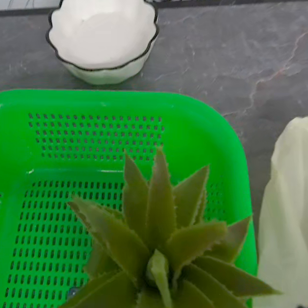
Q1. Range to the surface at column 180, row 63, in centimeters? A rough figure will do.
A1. Close to 43 centimeters.

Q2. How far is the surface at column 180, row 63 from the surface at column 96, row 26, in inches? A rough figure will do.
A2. It comes to 5 inches.

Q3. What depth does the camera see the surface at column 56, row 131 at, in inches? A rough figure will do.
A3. The camera is 13 inches from the surface at column 56, row 131.

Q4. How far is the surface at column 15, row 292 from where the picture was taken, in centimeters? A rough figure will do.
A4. Its depth is about 32 centimeters.

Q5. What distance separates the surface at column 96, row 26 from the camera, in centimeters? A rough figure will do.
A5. Maybe 44 centimeters.

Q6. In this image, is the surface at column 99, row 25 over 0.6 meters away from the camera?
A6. no

